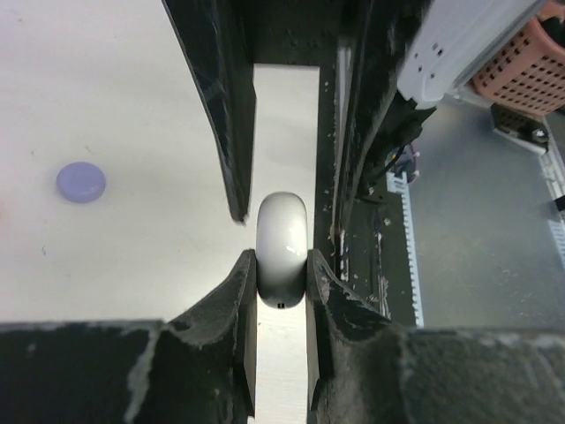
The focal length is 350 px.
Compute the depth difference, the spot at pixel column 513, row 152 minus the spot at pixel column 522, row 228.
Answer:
It's 11.3 centimeters deeper.
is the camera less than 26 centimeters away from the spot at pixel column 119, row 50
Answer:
no
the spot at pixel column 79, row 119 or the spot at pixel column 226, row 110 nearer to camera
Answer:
The spot at pixel column 226, row 110 is nearer.
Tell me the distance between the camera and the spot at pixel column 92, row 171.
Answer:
Depth: 40.0 centimeters.
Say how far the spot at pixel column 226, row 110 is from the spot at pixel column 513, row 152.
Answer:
Best guess: 83.0 centimeters.
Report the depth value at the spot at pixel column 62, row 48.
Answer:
Maybe 48.1 centimeters.
